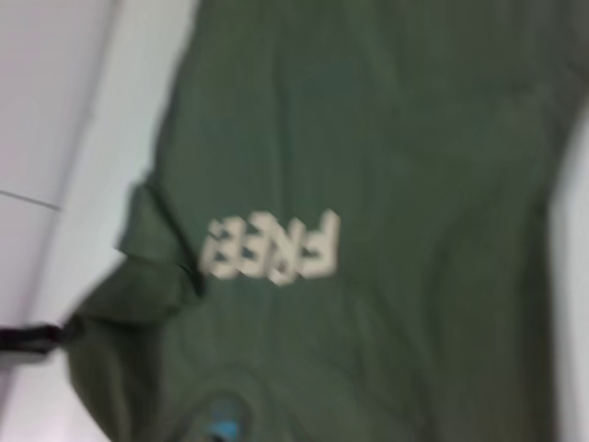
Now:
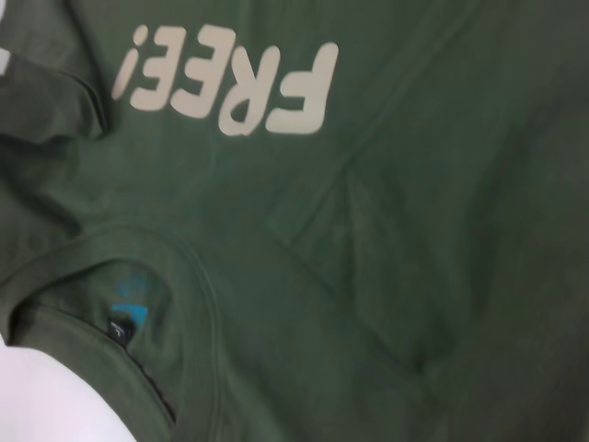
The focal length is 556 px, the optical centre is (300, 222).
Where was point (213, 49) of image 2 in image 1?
[259, 228]
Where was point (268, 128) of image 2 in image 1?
[302, 275]
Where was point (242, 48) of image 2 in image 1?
[277, 224]
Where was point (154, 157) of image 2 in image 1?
[232, 310]
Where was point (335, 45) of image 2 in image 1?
[332, 211]
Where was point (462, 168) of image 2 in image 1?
[419, 280]
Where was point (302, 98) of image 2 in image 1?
[320, 251]
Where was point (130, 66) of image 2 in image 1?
[209, 249]
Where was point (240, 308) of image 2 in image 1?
[301, 411]
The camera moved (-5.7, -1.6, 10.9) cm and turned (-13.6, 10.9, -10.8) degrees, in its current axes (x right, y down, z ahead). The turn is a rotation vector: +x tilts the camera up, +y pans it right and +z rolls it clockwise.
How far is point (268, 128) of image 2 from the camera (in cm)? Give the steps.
Same point in image 1: (302, 275)
Lens distortion: small
With the camera's turn undone = (302, 275) rotated by (13.6, -10.9, 10.8) degrees = (197, 132)
Disparity in x = 197 - 268 = -71 px
Pixels from centre = 197 - 300 = -103 px
Depth = (focal length × move right - pixels from centre × move ahead) / disparity = (556 × (-5.7) - (-103) × 10.9) / (-71) = (-3169.2 - (-1122.7)) / (-71) = -2046.5 / (-71) = 28.8 cm
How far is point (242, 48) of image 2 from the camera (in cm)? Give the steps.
Same point in image 1: (277, 224)
Lens distortion: small
With the camera's turn undone = (277, 224) rotated by (13.6, -10.9, 10.8) degrees = (180, 73)
Disparity in x = 180 - 242 = -62 px
Pixels from centre = 180 - 300 = -120 px
Depth = (focal length × move right - pixels from centre × move ahead) / disparity = (556 × (-5.7) - (-120) × 10.9) / (-62) = (-3169.2 - (-1308)) / (-62) = -1861.2 / (-62) = 30.0 cm
